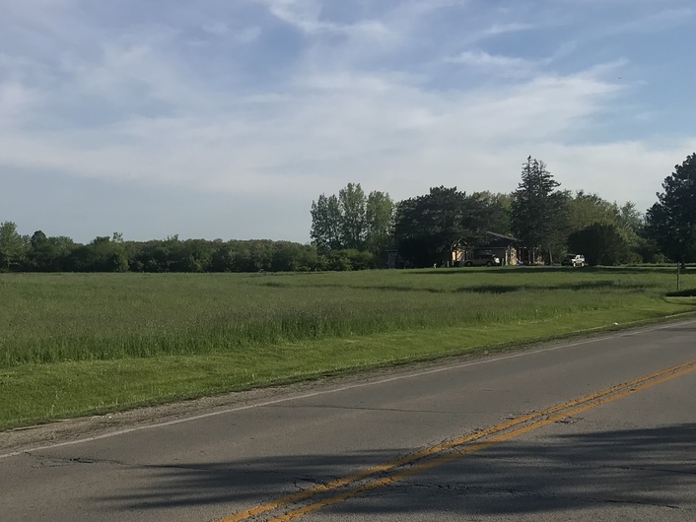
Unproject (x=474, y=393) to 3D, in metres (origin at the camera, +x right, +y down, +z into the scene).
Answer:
(1.97, 2.10, 16.62)

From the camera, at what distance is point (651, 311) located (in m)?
47.4

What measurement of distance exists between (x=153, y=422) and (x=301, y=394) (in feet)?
12.0

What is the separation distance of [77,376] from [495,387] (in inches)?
285

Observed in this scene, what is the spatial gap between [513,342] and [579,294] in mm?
26826

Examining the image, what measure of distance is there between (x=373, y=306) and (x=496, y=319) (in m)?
4.56

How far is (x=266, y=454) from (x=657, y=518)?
163 inches

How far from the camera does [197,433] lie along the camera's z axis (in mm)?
12424

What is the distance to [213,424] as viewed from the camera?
13.2 meters

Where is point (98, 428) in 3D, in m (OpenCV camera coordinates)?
(-3.17, 2.14, 12.94)

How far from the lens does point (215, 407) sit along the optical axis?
15.2 m

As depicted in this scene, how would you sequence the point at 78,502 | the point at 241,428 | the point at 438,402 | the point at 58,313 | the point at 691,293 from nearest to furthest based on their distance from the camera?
the point at 78,502 < the point at 241,428 < the point at 438,402 < the point at 58,313 < the point at 691,293

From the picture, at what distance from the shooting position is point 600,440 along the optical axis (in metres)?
11.8

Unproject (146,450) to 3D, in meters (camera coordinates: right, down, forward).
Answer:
(-2.20, 2.08, 11.18)

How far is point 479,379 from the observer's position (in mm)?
18994

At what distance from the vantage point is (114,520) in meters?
7.74

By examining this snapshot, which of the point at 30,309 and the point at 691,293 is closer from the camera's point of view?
the point at 30,309

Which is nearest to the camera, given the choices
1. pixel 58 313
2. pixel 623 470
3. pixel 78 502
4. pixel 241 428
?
pixel 78 502

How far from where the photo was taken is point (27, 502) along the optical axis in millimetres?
8393

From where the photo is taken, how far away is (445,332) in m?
31.7

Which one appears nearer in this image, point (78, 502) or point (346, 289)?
point (78, 502)

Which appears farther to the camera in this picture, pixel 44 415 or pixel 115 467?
pixel 44 415

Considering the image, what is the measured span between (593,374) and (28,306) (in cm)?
2619
